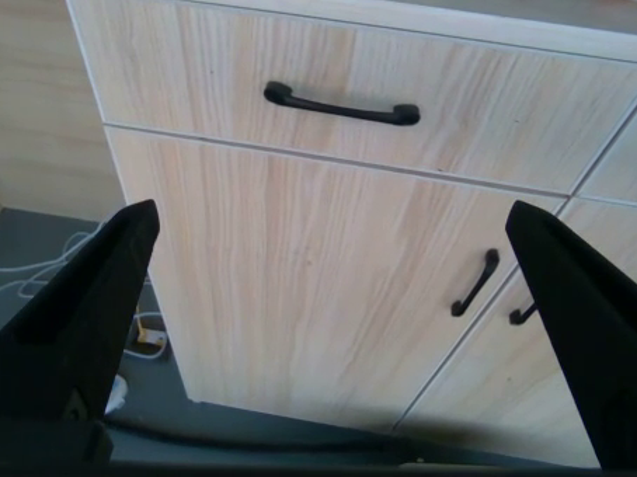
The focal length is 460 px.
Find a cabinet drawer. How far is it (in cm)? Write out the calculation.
Location: (522, 107)
Edge pixels: (87, 56), (614, 130)
Size in pixels = √((614 - 87)² + (130 - 56)²) = 532 px
Actual size ≈ 44.3 cm
Distance = focal length × actual size / size in pixels = 460 × 44.3 / 532 = 38.3 cm
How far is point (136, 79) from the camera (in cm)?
39.4
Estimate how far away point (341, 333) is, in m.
0.670
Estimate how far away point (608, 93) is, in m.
0.351
